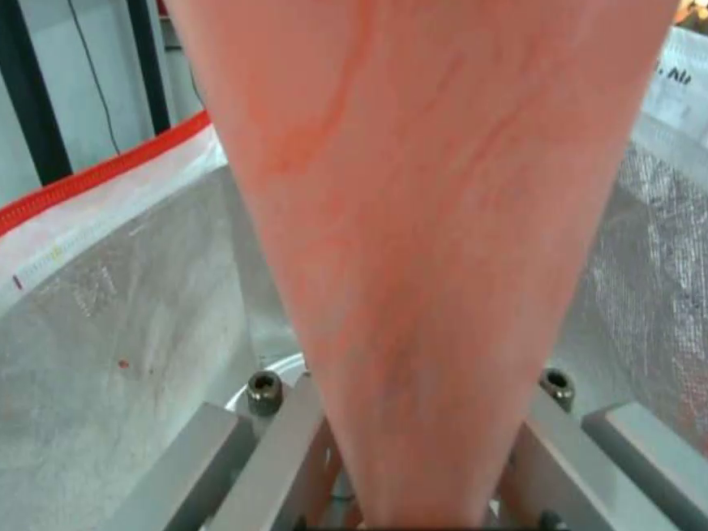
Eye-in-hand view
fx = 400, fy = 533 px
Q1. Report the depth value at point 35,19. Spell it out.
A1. seventy-seven centimetres

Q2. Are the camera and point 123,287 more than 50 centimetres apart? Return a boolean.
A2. false

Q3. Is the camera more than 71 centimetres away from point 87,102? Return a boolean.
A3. true

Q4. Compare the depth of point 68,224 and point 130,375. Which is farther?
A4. point 130,375

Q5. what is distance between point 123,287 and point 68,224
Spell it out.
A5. four centimetres

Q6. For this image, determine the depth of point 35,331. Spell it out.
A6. nineteen centimetres

